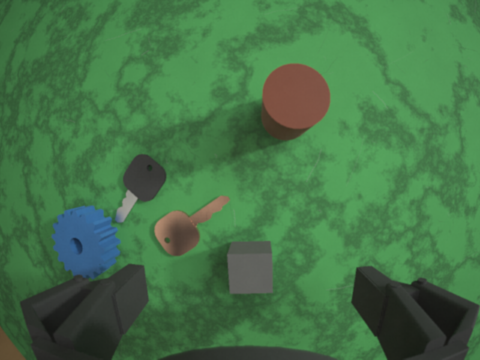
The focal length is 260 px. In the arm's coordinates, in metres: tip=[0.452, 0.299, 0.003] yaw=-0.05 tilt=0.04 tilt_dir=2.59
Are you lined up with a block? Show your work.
Block: at (250, 267)
Spot straight below the gripper: (250, 282)
Offset right in the image ~ 0.001 m
Offset up in the image ~ 0.009 m
Image right, in the arm's axes = (cos(yaw), sin(yaw)) = (cos(-0.05), sin(-0.05)) = (0.999, -0.050)
Image up, in the arm's axes = (-sin(yaw), cos(yaw)) = (0.050, 0.999)
Move = offset right * image right + offset up * image up = 0.001 * (0.999, -0.050) + 0.009 * (0.050, 0.999) = (0.001, 0.009) m
Target = tip + move = (0.452, 0.299) + (0.001, 0.009) = (0.453, 0.308) m
Length of the move = sqrt(0.001**2 + 0.009**2) = 0.009 m
Lined up (within 0.02 m)? 0.009 < 0.02, so yes
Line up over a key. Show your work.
Key: at (185, 227)
Spot straight below the gripper: (250, 282)
Offset right in the image ~ -0.040 m
Offset up in the image ~ 0.024 m
Image right, in the arm's axes = (cos(yaw), sin(yaw)) = (cos(-0.05), sin(-0.05)) = (0.999, -0.050)
Image up, in the arm's axes = (-sin(yaw), cos(yaw)) = (0.050, 0.999)
Move = offset right * image right + offset up * image up = -0.040 * (0.999, -0.050) + 0.024 * (0.050, 0.999) = (-0.039, 0.026) m
Target = tip + move = (0.452, 0.299) + (-0.039, 0.026) = (0.413, 0.325) m
Length of the move = sqrt((-0.039)**2 + 0.026**2) = 0.047 m
Lined up before the move (within 0.02 m)? 0.047 >= 0.02, so no
